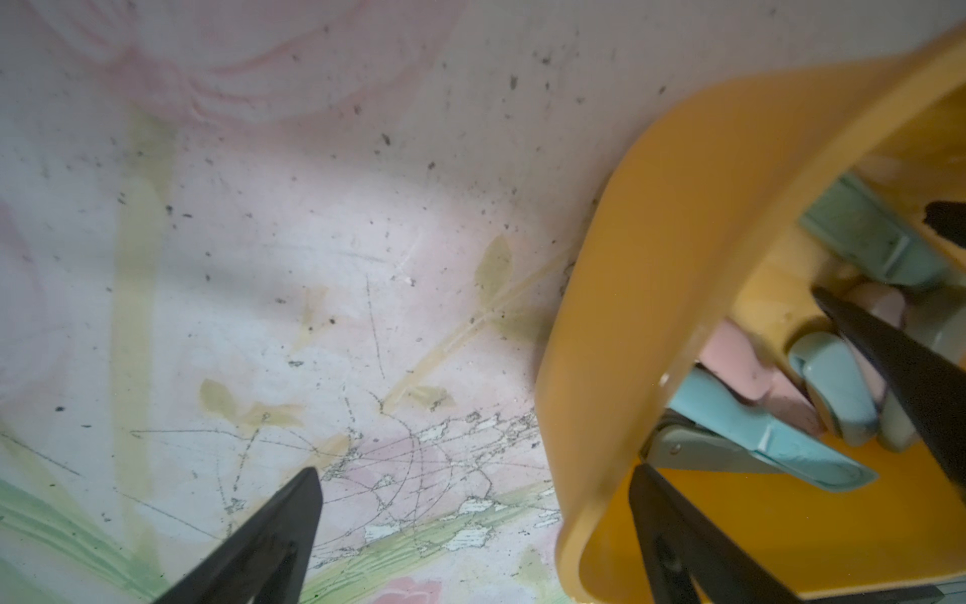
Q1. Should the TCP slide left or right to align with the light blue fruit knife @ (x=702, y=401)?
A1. I'm going with right.

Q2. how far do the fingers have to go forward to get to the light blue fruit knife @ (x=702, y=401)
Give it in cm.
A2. 4.0cm in the pointing direction.

